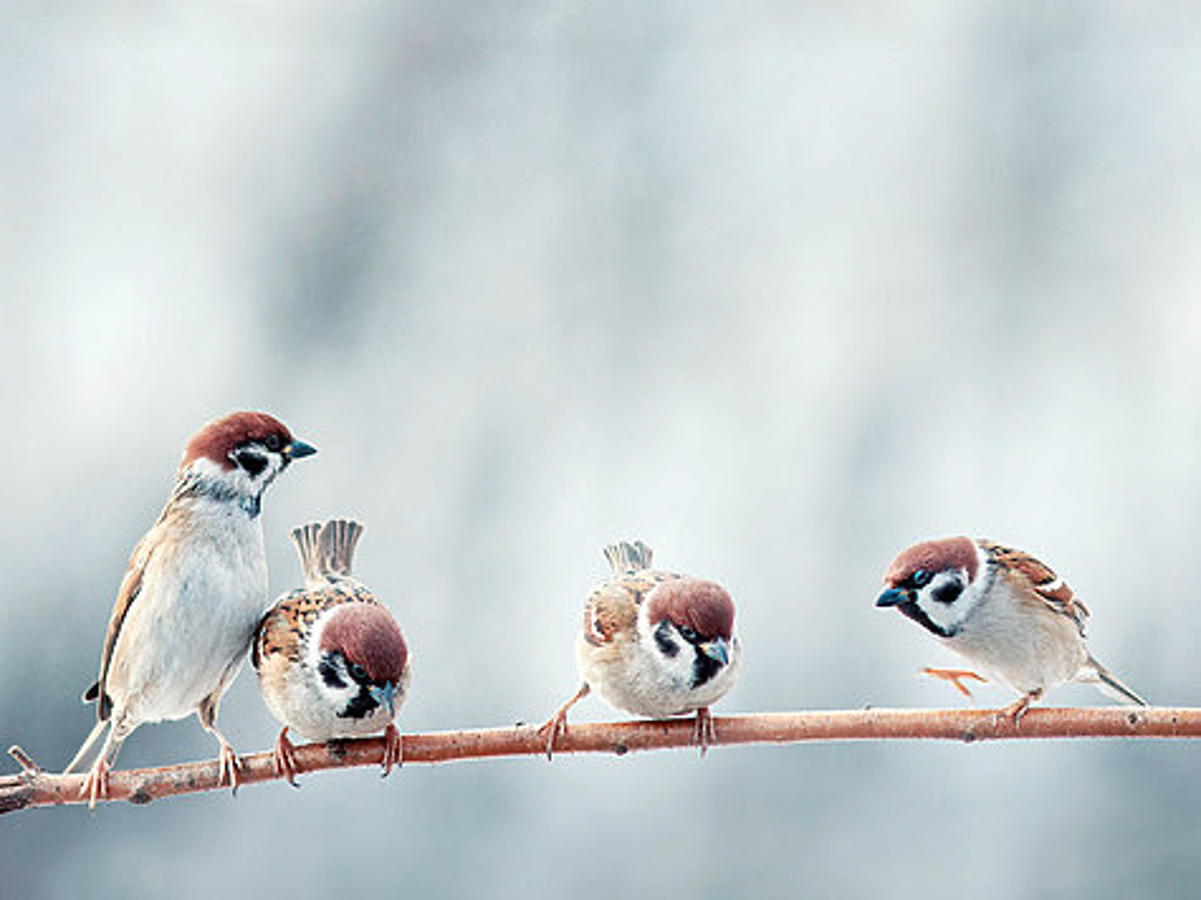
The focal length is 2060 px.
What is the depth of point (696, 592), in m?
0.627
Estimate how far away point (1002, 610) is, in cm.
62.3
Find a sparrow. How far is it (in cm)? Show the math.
Location: (193, 590)
Edge pixels: (92, 802), (259, 413)
Size in pixels = sqrt((259 - 92)^2 + (802 - 413)^2) = 423 px
Physical size: about 13.0 cm
Distance from the camera = focal length * physical size / size in pixels = 2060 * 13.0 / 423 = 63.3 cm
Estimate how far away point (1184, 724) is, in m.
0.597
